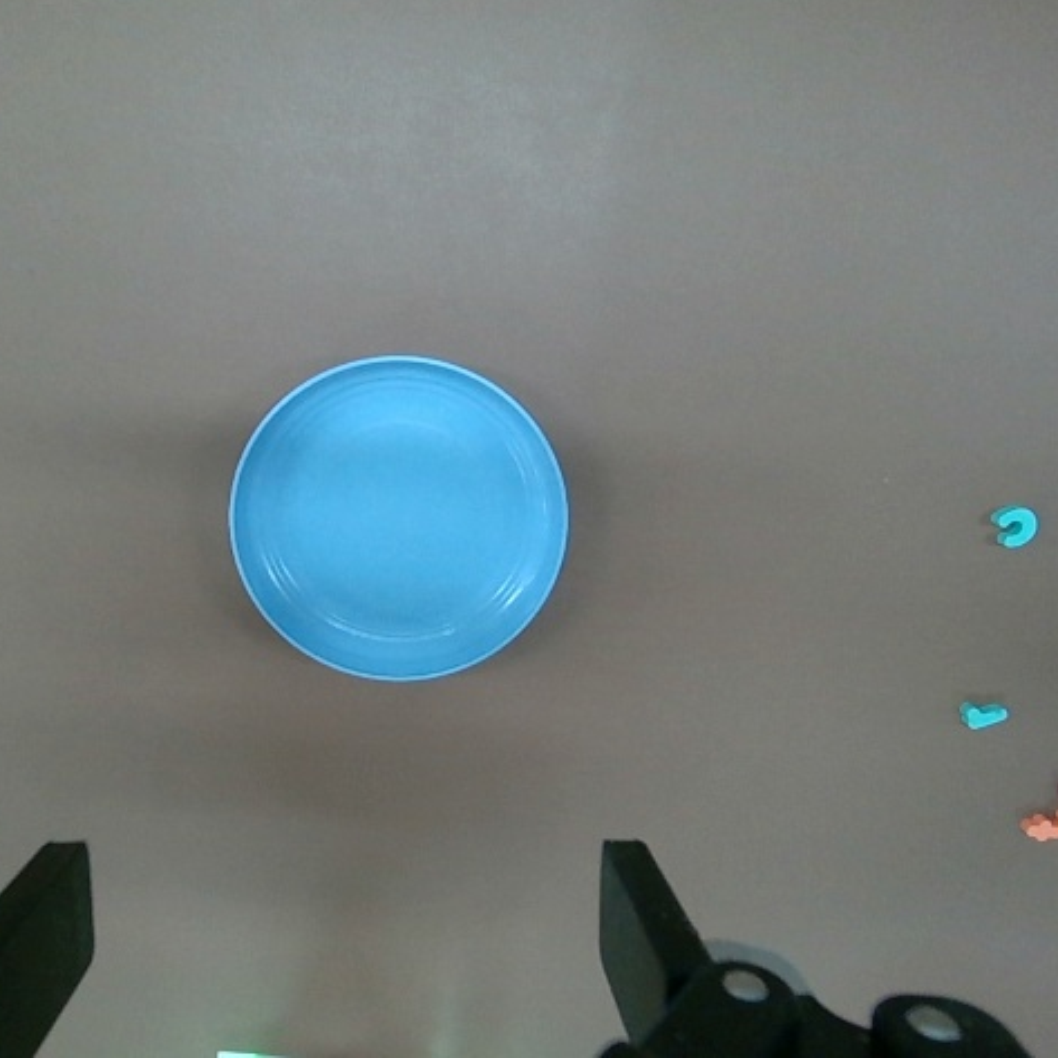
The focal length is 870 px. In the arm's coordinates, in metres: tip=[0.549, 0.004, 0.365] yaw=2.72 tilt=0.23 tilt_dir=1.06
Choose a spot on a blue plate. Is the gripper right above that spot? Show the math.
Blue plate: at (399, 520)
Going straight down, the gripper lands at: (395, 442)
Gap right in the image ≈ 0.001 m
Gap up in the image ≈ -0.047 m
Image right, in the arm's axes = (cos(yaw), sin(yaw)) = (cos(2.72), sin(2.72)) = (-0.912, 0.409)
Image up, in the arm's axes = (-sin(yaw), cos(yaw)) = (-0.409, -0.912)
Move = gap right · image right + gap up · image up = 0.001 · (-0.912, 0.409) + (-0.047) · (-0.409, -0.912) = (0.018, 0.043) m
New position = tip + move = (0.549, 0.004) + (0.018, 0.043) = (0.567, 0.047) m
Length of the move = √(0.018² + 0.043²) = 0.047 m
Lined up (within 0.02 m)? 0.047 ≥ 0.02, so no
